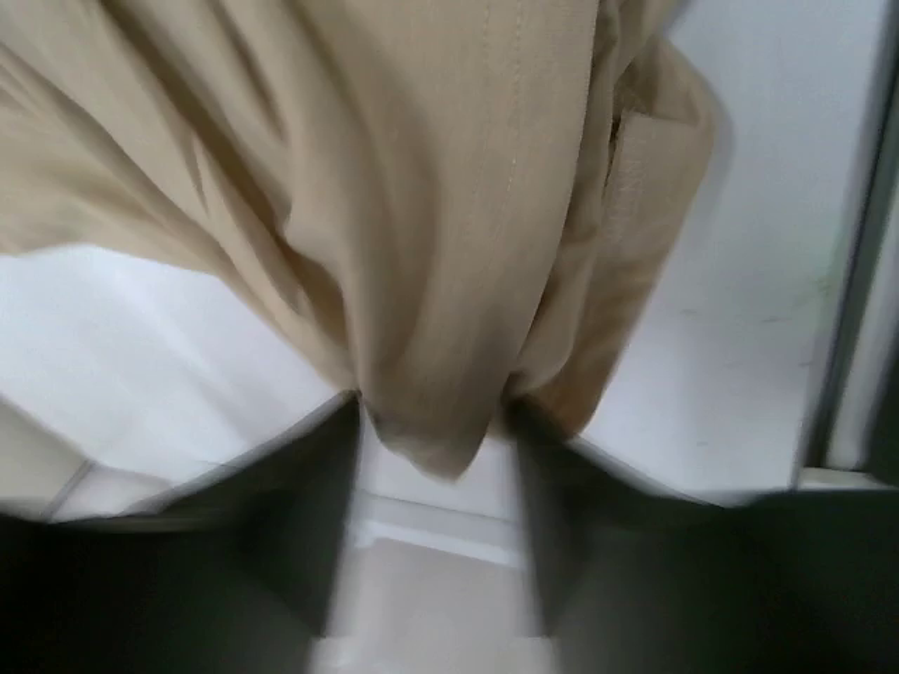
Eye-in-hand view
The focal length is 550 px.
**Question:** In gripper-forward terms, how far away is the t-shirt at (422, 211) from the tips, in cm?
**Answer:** 2.4

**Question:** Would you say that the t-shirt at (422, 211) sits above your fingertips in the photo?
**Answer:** Yes

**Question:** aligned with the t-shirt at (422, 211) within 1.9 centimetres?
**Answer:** No

